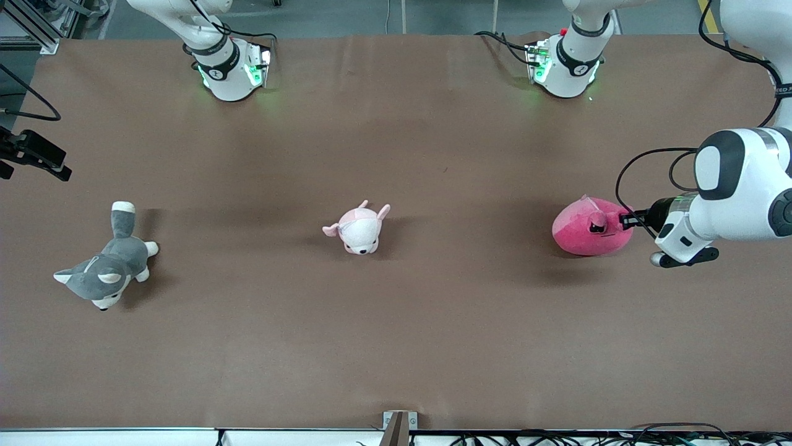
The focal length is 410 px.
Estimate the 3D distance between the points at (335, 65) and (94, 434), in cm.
119.9
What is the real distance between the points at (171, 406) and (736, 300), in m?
1.435
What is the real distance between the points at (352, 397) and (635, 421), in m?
0.666
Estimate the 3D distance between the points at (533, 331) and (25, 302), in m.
1.324
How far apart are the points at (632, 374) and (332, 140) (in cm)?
101.5
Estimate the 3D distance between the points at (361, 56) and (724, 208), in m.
1.074
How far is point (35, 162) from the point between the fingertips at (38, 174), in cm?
7.4
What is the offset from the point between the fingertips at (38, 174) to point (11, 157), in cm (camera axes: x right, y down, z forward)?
3.0, -1.5, -7.6
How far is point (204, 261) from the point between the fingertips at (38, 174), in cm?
50.4
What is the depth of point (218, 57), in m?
1.144
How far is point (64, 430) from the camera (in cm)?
96.9
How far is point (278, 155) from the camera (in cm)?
122.1
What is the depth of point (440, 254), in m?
1.105
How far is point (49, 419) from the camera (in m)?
0.974
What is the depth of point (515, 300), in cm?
105.9
